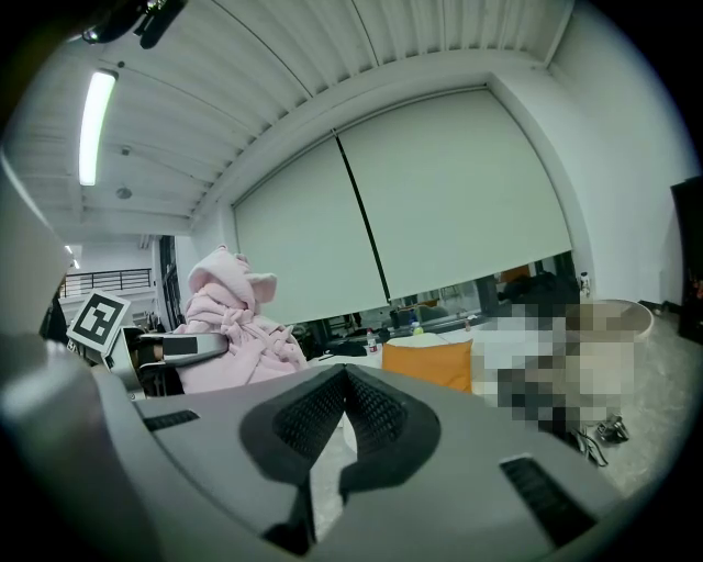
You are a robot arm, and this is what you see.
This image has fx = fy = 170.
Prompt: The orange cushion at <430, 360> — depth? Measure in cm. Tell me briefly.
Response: Depth: 73.7 cm.

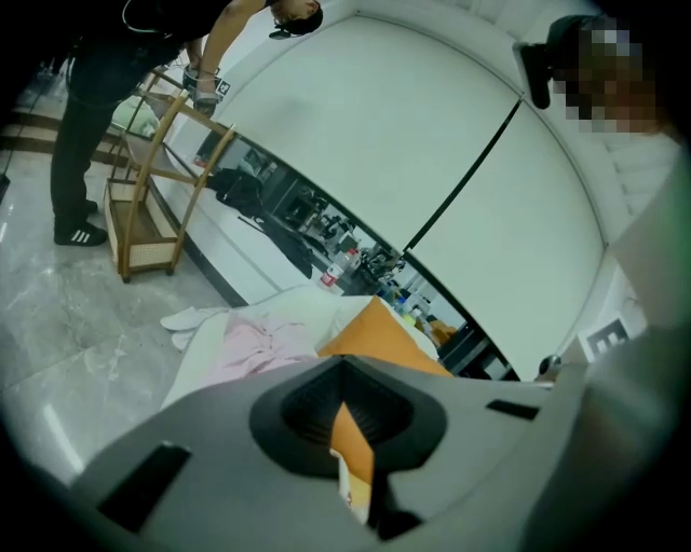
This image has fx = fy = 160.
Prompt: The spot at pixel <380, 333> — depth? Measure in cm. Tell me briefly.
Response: Depth: 39.2 cm.

